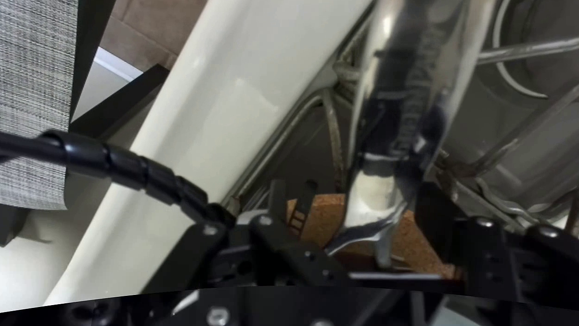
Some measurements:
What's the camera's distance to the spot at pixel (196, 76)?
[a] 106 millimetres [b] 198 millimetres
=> [b]
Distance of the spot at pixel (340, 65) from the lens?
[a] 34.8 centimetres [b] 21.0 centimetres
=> [b]
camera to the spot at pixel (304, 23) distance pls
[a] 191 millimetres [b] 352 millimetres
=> [a]
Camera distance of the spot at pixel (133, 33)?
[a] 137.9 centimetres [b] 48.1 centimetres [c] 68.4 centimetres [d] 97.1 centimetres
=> [d]
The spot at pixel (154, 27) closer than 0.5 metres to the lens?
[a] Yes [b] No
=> [b]
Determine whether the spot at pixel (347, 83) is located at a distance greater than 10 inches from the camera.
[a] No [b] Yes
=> [a]
